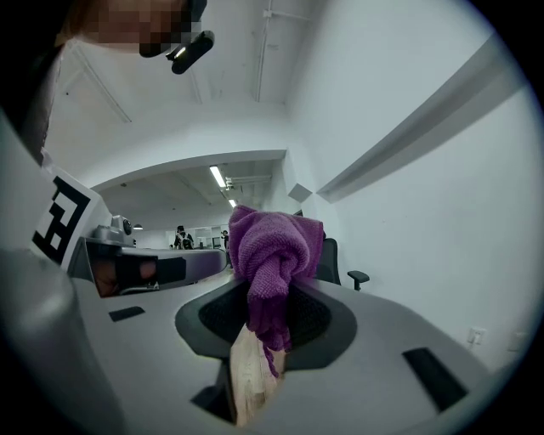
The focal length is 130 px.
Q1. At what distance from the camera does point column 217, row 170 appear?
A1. Approx. 297.5 centimeters.

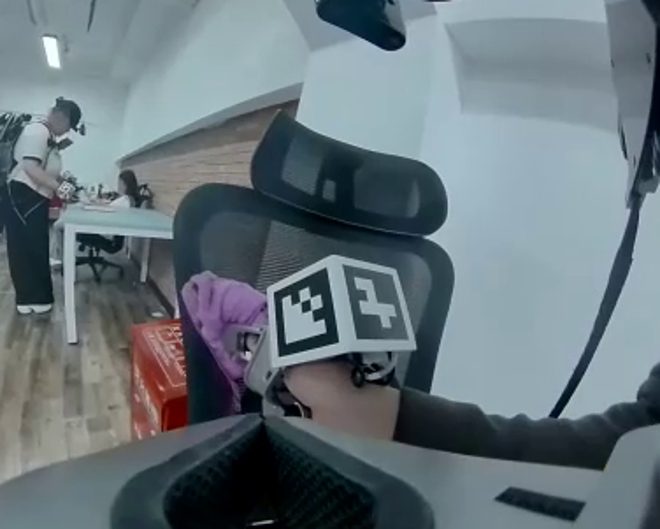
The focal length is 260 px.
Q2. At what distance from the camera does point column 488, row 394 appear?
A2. Approx. 59.0 centimeters.

